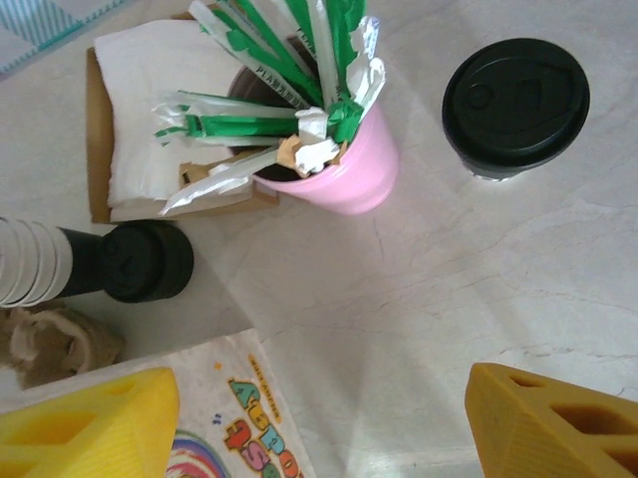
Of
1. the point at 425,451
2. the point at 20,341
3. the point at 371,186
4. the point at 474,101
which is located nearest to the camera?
the point at 474,101

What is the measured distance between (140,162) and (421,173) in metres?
0.30

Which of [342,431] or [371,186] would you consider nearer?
[371,186]

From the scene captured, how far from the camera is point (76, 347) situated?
0.48m

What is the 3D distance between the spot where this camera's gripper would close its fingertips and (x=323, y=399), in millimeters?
333

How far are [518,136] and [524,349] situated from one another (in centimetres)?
19.8

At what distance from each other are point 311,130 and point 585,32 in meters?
0.31

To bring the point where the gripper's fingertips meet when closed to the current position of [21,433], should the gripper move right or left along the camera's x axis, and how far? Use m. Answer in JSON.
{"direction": "left", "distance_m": 0.051}

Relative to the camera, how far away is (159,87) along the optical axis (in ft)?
1.40

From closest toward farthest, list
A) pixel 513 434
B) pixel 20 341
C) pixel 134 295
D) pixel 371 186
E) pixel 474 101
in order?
pixel 513 434, pixel 474 101, pixel 371 186, pixel 134 295, pixel 20 341

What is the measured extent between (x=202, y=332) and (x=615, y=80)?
47.3cm

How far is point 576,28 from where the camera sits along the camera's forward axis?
1.139ft

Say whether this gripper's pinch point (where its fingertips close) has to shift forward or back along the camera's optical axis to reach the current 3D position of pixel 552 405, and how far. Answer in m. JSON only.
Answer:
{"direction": "back", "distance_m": 0.024}

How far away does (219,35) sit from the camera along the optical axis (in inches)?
8.94

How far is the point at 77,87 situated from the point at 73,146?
86 mm

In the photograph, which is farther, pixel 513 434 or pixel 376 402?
pixel 376 402

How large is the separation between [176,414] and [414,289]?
1.018ft

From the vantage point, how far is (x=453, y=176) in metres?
0.37

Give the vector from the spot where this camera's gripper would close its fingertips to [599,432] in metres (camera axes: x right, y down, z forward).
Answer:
(0.050, 0.000, -0.023)

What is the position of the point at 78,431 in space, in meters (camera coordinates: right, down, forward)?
(-0.043, 0.035, 0.071)

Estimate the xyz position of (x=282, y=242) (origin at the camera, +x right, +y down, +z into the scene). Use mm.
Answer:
(-34, 2, 426)

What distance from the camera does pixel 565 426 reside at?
0.205 feet

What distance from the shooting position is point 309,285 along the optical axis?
413 millimetres

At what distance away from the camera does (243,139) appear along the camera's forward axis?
0.877ft

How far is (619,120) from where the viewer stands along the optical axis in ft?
1.09

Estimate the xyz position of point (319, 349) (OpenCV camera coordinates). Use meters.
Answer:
(0.005, 0.112, 0.404)

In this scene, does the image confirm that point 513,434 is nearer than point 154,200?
Yes
